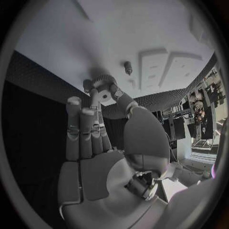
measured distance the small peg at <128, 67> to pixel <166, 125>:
134 centimetres
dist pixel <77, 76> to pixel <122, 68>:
10 centimetres
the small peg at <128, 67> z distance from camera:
10 centimetres
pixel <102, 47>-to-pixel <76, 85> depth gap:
7 centimetres
